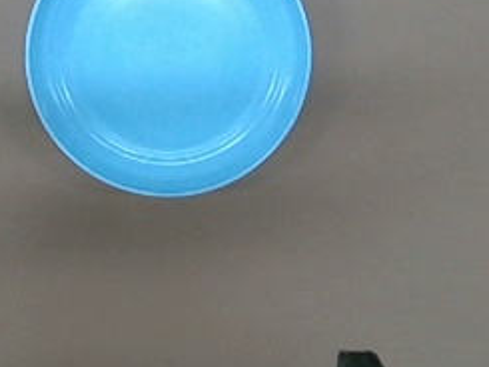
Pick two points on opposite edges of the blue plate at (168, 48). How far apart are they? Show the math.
Real size: about 19.6 cm
Opposite edges: (26, 55), (310, 55)
Apparent size = 310 - 26 = 284 px
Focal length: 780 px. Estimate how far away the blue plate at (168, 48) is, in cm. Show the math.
Distance from the camera = focal length * real size / apparent size = 780 * 19.6 / 284 = 53.8 cm
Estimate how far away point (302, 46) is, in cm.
53.5
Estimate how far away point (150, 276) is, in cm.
58.8
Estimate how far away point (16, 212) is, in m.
0.58
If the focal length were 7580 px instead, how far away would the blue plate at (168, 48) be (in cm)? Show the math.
Distance from the camera = focal length * real size / apparent size = 7580 * 19.6 / 284 = 523.1 cm
